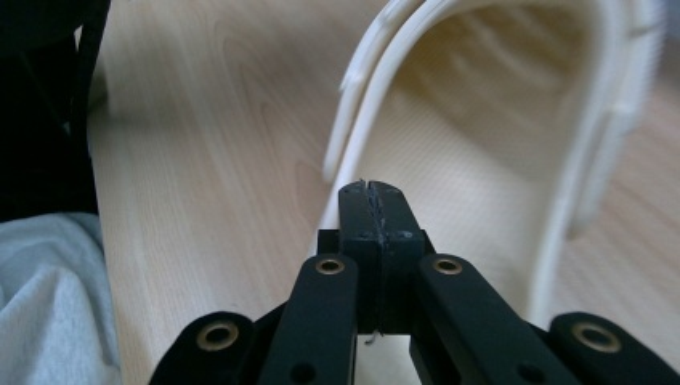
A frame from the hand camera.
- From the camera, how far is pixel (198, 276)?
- The image puts pixel (198, 276) at a depth of 0.186 meters.
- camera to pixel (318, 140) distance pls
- From the viewpoint of this photo, pixel (318, 140) is 0.214 meters away.
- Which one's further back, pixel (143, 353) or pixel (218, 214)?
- Of pixel (143, 353) and pixel (218, 214), the more remote from the camera is pixel (218, 214).
